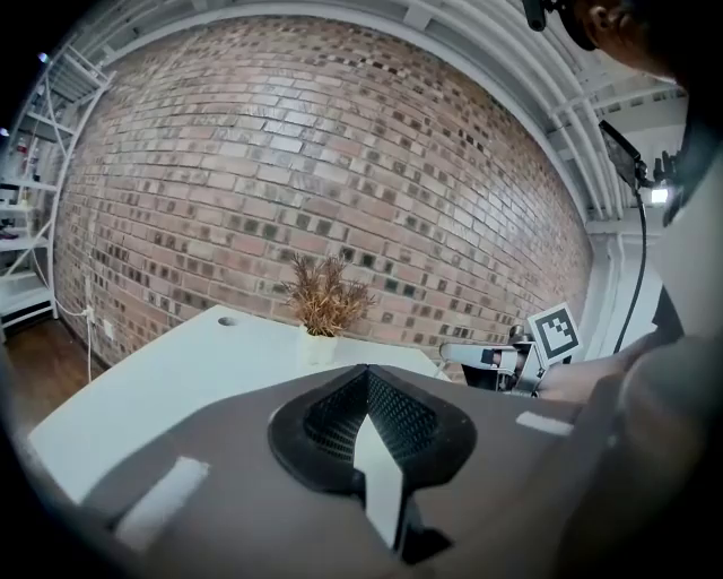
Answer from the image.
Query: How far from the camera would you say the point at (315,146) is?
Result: That's 0.469 meters.
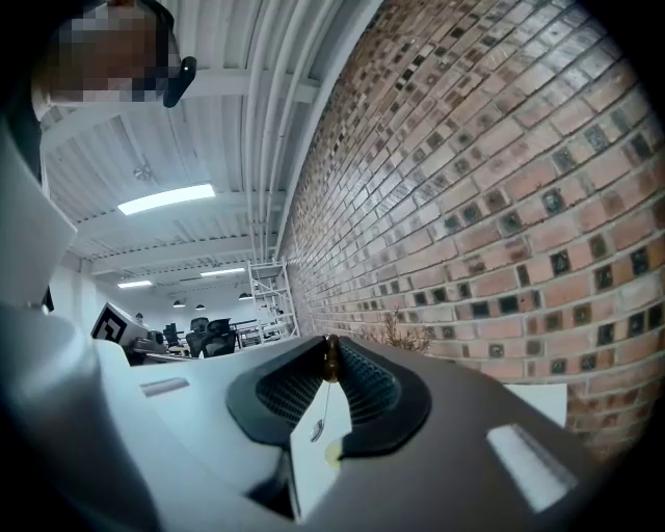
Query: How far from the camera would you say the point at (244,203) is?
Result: That's 2.104 meters.
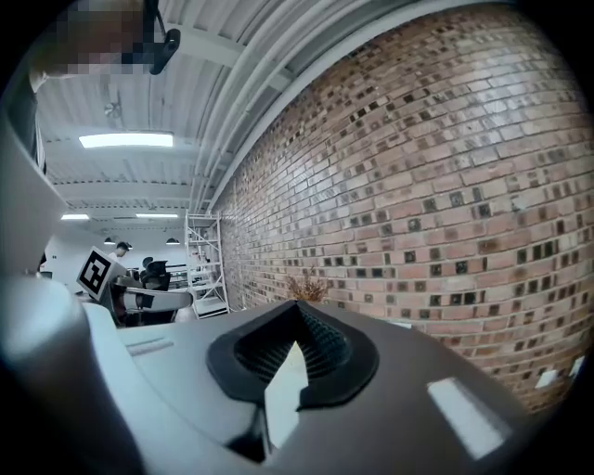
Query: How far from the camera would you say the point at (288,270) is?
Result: That's 1.010 meters.
